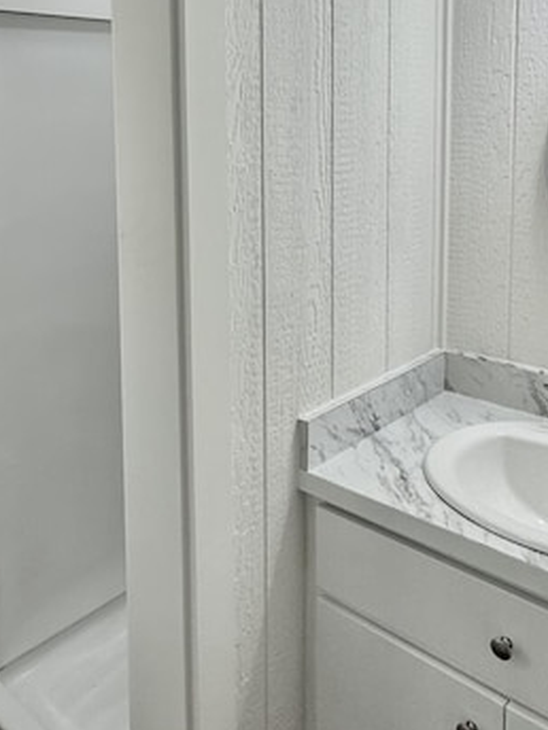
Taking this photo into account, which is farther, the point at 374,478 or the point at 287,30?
the point at 374,478

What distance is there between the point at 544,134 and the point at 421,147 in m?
0.25

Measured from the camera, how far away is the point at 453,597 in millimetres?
1371

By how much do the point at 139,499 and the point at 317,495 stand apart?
35 cm

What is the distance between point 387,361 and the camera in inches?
66.3

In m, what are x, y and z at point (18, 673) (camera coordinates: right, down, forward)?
(-0.73, 0.82, 2.25)

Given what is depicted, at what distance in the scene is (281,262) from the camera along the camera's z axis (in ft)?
4.27

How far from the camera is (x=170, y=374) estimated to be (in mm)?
1166

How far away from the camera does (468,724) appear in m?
1.41

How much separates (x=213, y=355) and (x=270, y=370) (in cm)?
18

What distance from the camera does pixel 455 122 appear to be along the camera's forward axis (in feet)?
5.64

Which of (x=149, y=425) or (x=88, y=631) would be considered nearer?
(x=149, y=425)

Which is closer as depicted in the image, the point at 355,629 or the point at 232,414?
the point at 232,414

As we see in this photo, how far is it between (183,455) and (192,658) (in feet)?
1.10

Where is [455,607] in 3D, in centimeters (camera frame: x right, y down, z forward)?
(27, 36, 137)

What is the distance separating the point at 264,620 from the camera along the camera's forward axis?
4.86 ft

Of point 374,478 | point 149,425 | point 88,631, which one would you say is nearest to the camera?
point 149,425

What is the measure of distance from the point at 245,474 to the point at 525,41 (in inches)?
42.2

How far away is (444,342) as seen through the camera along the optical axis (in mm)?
1876

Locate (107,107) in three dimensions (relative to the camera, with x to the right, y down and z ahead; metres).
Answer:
(-0.50, -0.77, 2.09)

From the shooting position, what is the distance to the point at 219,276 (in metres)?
1.17

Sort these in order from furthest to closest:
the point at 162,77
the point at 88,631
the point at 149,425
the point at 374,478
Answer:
the point at 88,631 > the point at 374,478 > the point at 149,425 > the point at 162,77

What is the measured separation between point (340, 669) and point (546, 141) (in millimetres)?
1113
